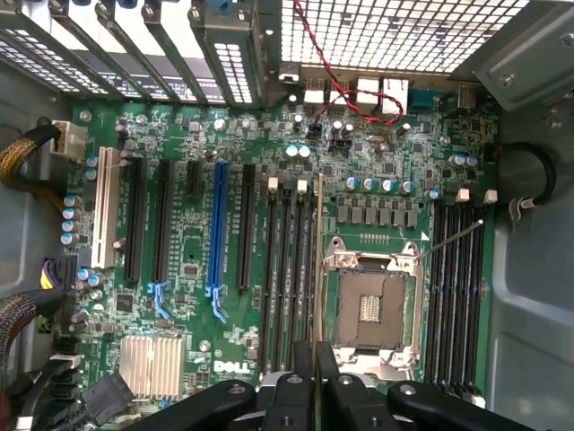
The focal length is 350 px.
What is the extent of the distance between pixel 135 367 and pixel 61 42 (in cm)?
21.1

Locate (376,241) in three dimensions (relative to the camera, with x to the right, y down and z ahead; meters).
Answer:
(0.068, 0.016, 0.266)

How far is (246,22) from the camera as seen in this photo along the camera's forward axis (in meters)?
0.16

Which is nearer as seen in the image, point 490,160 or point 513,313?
point 513,313

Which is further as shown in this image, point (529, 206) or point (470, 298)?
point (470, 298)

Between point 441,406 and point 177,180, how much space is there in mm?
225

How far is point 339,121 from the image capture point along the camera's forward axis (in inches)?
10.03

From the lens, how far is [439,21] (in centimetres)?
17.3

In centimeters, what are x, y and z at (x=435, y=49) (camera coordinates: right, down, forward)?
(8.6, -9.8, 20.1)

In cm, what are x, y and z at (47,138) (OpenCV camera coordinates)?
(-14.1, -4.8, 20.7)

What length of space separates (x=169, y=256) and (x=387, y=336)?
0.568 feet

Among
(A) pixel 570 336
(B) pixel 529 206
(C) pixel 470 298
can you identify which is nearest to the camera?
(A) pixel 570 336

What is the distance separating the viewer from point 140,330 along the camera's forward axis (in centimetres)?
26.2

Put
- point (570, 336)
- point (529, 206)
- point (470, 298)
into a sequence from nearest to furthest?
point (570, 336), point (529, 206), point (470, 298)

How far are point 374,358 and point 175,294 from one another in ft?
0.51

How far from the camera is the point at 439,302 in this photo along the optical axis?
26.1 cm

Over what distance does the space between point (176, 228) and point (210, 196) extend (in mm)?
35

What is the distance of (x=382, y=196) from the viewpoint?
0.27 m

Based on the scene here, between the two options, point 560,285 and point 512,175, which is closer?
point 560,285

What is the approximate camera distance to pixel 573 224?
0.20 m

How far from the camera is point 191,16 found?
0.512ft

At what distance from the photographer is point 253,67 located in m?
0.20

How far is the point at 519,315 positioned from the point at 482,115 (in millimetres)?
149
